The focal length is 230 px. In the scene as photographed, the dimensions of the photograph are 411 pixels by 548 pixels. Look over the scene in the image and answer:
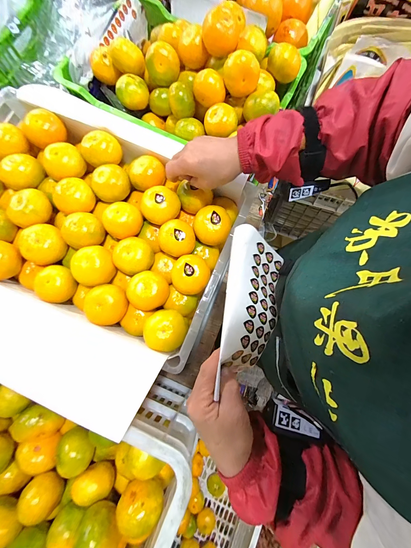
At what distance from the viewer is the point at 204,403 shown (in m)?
0.257

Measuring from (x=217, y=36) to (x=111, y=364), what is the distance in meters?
0.595

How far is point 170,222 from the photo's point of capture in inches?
16.35

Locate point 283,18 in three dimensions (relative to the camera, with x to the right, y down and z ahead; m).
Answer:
(0.214, -0.690, 0.615)

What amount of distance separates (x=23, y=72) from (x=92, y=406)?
86.9 centimetres

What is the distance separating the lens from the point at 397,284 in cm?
16.7

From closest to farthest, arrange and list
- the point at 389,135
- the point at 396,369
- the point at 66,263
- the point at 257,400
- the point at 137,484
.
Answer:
the point at 396,369, the point at 389,135, the point at 137,484, the point at 66,263, the point at 257,400

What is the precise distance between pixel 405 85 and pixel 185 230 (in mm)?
328

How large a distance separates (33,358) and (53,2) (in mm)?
853

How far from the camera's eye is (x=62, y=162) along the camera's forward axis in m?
0.432

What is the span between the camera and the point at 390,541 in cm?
15.7

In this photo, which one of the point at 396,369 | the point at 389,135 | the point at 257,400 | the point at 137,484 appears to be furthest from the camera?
the point at 257,400

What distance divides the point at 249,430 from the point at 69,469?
1.012 ft

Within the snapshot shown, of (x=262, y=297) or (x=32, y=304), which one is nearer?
(x=262, y=297)

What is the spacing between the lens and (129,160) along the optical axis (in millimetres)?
497

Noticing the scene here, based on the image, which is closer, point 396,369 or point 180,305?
point 396,369

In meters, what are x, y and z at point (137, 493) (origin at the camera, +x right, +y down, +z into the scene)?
(-0.094, 0.315, 0.341)

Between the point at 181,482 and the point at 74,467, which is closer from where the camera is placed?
the point at 181,482

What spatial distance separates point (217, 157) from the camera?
13.37 inches

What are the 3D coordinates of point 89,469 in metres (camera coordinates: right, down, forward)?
(-0.182, 0.312, 0.384)

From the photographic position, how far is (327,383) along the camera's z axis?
206 mm

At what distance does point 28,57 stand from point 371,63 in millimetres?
885

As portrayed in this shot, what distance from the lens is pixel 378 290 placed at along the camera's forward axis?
174mm
